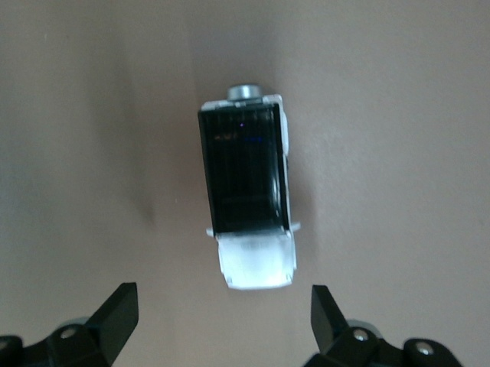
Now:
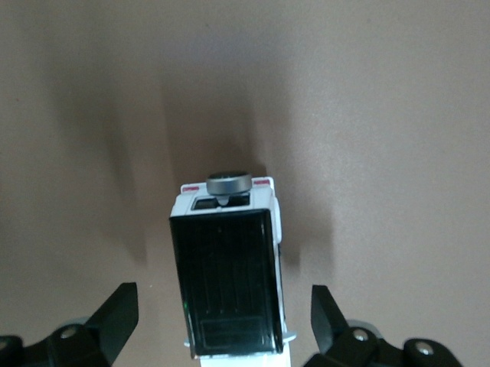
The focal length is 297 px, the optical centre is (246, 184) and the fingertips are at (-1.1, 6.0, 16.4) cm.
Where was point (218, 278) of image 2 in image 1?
[236, 163]
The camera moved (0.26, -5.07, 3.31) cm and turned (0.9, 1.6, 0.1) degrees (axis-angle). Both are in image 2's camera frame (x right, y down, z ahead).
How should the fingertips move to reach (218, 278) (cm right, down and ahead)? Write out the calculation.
In image 1: (236, 163)
Lens distortion: small
Corrected for the turn = (236, 163) rotated by (-0.9, -1.6, -0.1) degrees = (228, 168)
Disparity in y = 168 - 278 = -110 px
Pixels from centre = 168 - 184 = -16 px
Depth = (focal length * move down - pixels from centre * move ahead) / disparity = (297 * (-5.07) - (-16) * 3.31) / (-110) = (-1505.79 - (-52.96)) / (-110) = -1452.83 / (-110) = 13.2 cm
Right of the camera = (x - centre x) * depth / focal length = (218 - 246) * 13.2 / 297 = -1.2 cm
Down from the camera = (y - centre y) * depth / focal length = (278 - 184) * 13.2 / 297 = 4.2 cm
From the fingertips = (right, down, depth) - fingertips = (-1.2, 4.2, 13.2) - (-1.1, 6.0, 16.4) = (-0.1, -1.8, -3.2) cm
Is that point where the fingertips would close? no
